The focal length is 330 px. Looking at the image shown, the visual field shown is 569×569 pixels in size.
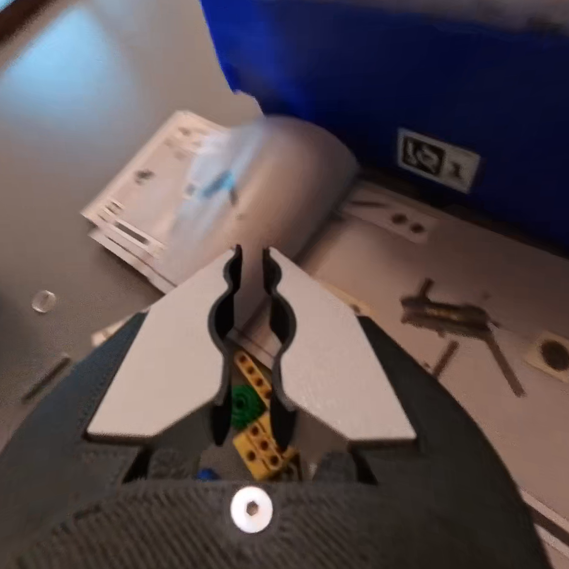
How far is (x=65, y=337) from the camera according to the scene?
0.725ft

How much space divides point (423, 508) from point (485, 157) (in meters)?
0.15

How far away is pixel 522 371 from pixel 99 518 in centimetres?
17.0

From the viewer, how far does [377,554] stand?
0.05m

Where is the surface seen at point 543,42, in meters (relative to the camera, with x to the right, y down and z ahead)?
(0.072, -0.069, 0.102)

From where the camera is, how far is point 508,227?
186 millimetres

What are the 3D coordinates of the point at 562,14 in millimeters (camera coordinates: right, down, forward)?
(75, -74, 98)

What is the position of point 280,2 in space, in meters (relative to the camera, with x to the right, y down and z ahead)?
(-0.003, -0.124, 0.145)

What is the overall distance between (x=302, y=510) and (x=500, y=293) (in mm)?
159

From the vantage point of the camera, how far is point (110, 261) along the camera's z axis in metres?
0.24

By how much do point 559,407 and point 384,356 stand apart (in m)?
0.11

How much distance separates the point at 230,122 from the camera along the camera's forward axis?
27.1 centimetres

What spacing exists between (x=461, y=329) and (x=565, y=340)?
39 millimetres

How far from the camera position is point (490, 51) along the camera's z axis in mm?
113

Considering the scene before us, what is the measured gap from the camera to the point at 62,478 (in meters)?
0.05

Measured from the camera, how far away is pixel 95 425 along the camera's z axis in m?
0.06

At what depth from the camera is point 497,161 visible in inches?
5.99
